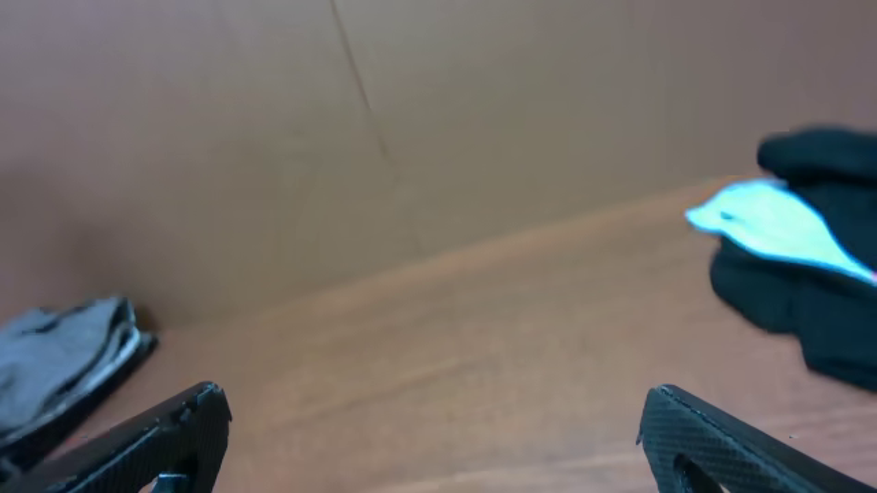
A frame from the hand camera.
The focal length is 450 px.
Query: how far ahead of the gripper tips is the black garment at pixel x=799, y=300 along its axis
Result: 21 cm
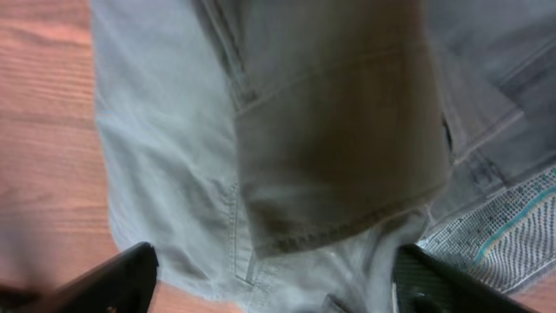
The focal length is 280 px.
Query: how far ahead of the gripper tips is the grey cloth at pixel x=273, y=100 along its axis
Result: 10 cm
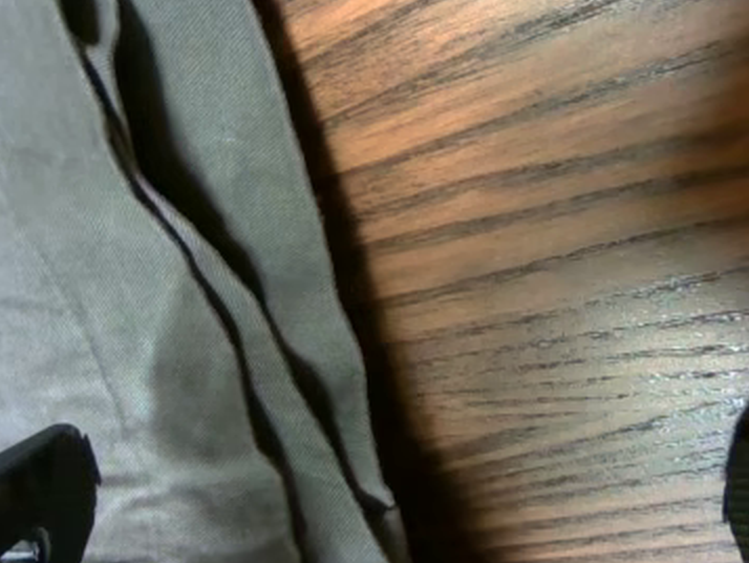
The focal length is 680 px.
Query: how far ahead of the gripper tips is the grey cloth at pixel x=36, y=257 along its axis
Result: 4 cm
